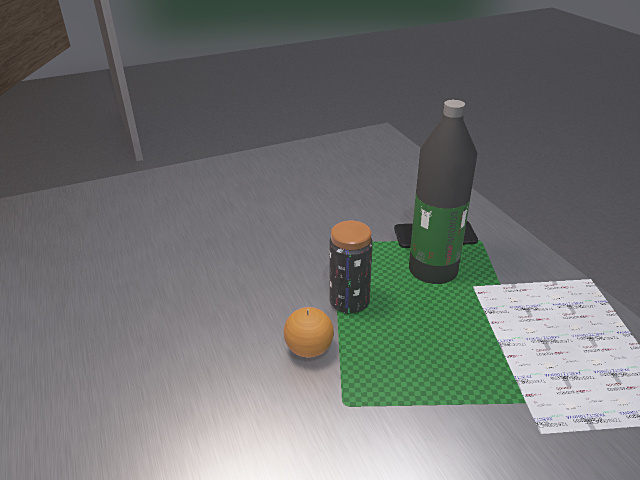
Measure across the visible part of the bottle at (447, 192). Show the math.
Actual size ≈ 8.4 cm
Edge pixels: (416, 188), (470, 195)
Size in pixels = √((470 - 416)² + (195 - 188)²) = 54 px
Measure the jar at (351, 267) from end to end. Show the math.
Actual size ≈ 15.0 cm
Edge pixels: (351, 221), (351, 312)
Size in pixels = 312 - 221 = 91 px
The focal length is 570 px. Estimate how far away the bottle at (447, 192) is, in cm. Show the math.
Distance from the camera = focal length × actual size / size in pixels = 570 × 8.4 / 54 = 88.7 cm
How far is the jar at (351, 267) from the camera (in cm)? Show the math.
Distance from the camera = focal length × actual size / size in pixels = 570 × 15.0 / 91 = 94.0 cm
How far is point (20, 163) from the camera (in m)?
3.428
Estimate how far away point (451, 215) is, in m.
0.901
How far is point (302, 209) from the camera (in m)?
1.187
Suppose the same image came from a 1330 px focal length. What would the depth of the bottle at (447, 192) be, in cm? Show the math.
Distance from the camera = focal length × actual size / size in pixels = 1330 × 8.4 / 54 = 206.9 cm
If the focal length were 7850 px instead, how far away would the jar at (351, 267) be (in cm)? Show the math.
Distance from the camera = focal length × actual size / size in pixels = 7850 × 15.0 / 91 = 1294.0 cm
